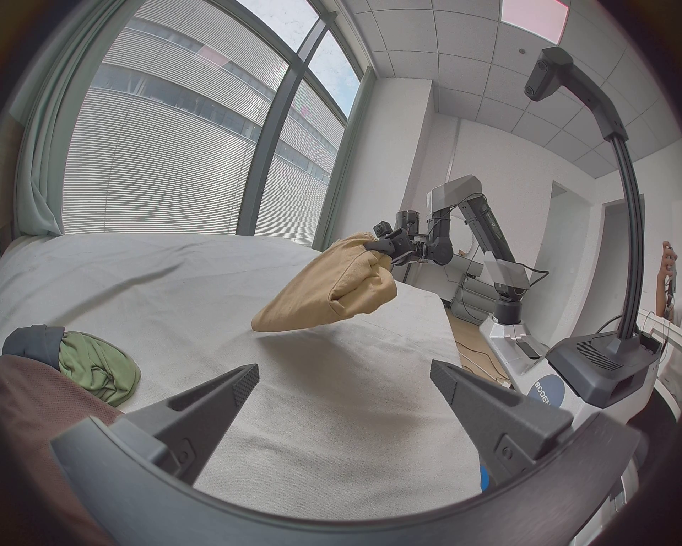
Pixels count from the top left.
Question: Please tell me the depth of the point at x=380, y=118 as seen from the camera.
Answer: 1.87 meters

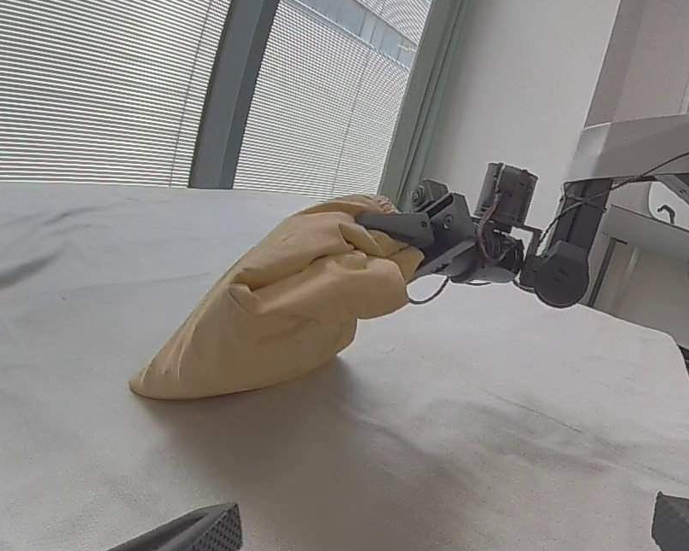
Question: Please tell me the depth of the point at x=663, y=130 as seen from the camera.
Answer: 0.34 meters

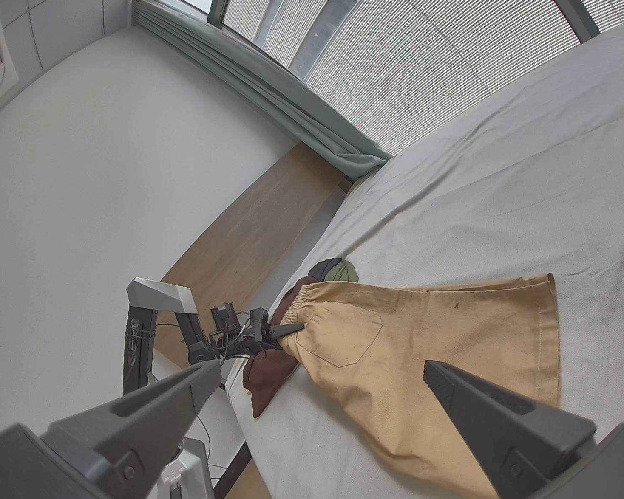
Question: Please tell me the depth of the point at x=383, y=339 as seen from the camera.
Answer: 0.33 meters

